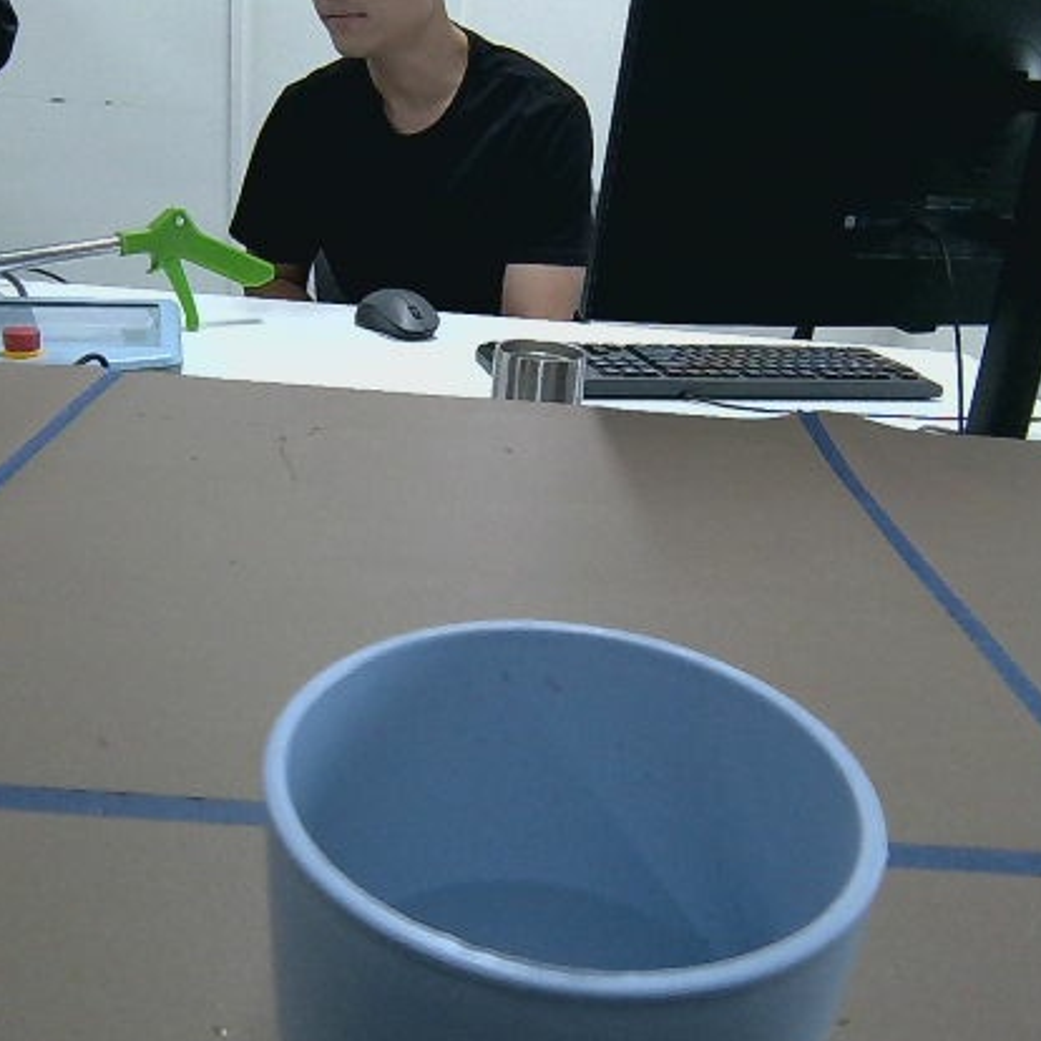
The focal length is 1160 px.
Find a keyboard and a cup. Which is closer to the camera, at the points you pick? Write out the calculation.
Keyboard: at (622, 370), depth ≈ 109.9 cm
Cup: at (577, 868), depth ≈ 19.3 cm
Depths: 19.3 < 109.9
Closer: cup
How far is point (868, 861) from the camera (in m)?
0.135
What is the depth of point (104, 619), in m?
0.398
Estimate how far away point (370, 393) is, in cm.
66.7
